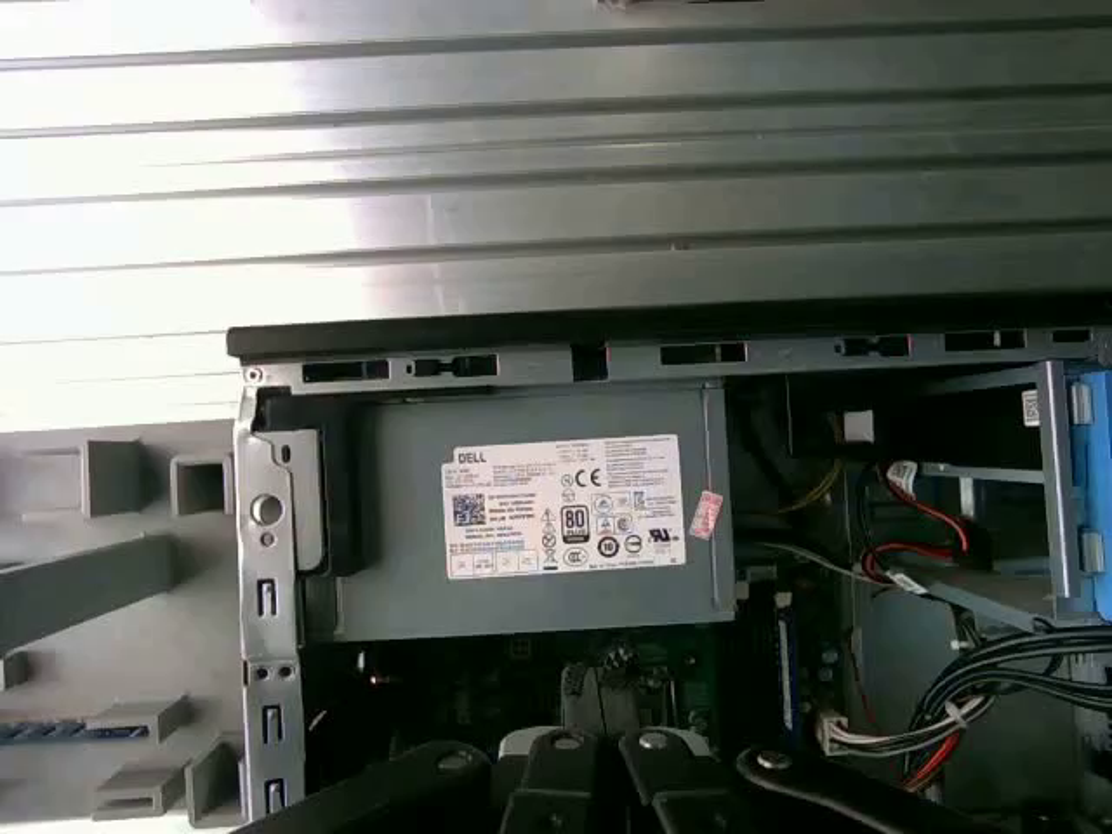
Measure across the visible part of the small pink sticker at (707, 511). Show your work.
True span ≈ 1.5 cm
Edge pixels: (700, 537), (714, 492)
Span in the image = √((714 − 700)² + (537 − 492)²) = 47 px
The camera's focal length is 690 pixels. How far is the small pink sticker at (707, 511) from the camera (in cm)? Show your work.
Depth = focal length × true span / span in the image = 690 × 1.5 / 47 = 22.0 cm
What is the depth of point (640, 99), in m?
0.388
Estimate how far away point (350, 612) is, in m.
0.221
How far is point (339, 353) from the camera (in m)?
0.213
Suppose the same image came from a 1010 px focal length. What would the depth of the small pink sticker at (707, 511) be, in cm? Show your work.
Depth = focal length × true span / span in the image = 1010 × 1.5 / 47 = 32.2 cm
